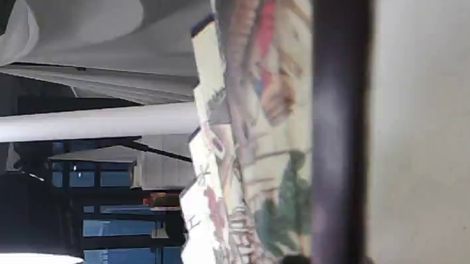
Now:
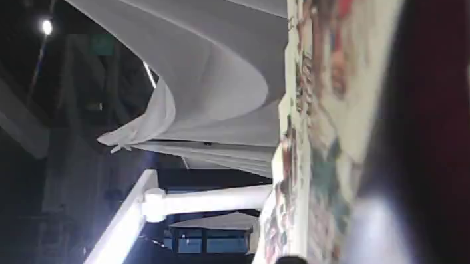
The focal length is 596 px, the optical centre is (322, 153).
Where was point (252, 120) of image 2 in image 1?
[130, 44]
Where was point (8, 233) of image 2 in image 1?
out of view
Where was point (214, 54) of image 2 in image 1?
out of view
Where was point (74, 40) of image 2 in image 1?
out of view
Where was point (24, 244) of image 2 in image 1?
out of view
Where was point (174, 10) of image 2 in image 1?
out of view
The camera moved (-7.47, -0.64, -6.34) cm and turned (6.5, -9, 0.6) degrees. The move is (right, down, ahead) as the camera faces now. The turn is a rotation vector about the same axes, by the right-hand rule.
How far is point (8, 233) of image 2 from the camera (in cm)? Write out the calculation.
Match in image 1: out of view, so can't triangulate
Depth by eye ~ 435.3 cm
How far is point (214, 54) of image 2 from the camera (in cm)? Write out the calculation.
Match in image 1: out of view, so can't triangulate
Depth by eye ~ 206.2 cm
